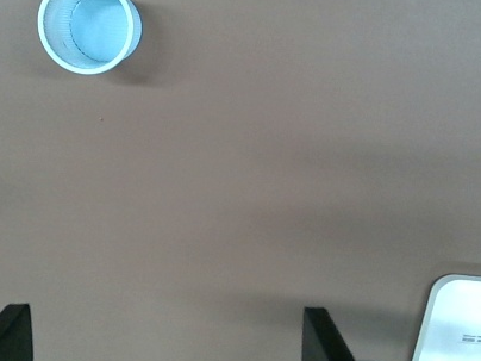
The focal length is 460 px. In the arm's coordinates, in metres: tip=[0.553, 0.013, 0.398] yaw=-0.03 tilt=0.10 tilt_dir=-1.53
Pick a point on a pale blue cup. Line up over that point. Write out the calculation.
Pale blue cup: pixel (89, 24)
Spot straight below the gripper: (187, 127)
Offset right in the picture ≈ -0.109 m
Offset up in the picture ≈ 0.120 m
Picture right, in the arm's axes = (cos(yaw), sin(yaw)) = (cos(-0.03), sin(-0.03)) = (1.000, -0.030)
Picture up, in the arm's axes = (-sin(yaw), cos(yaw)) = (0.030, 1.000)
Move = offset right * picture right + offset up * picture up = -0.109 * (1.000, -0.030) + 0.120 * (0.030, 1.000) = (-0.105, 0.123) m
New position = tip + move = (0.553, 0.013) + (-0.105, 0.123) = (0.448, 0.136) m
Length of the move = sqrt((-0.105)^2 + 0.123^2) = 0.162 m
Lined up already (within 0.02 m)? 0.162 >= 0.02, so no
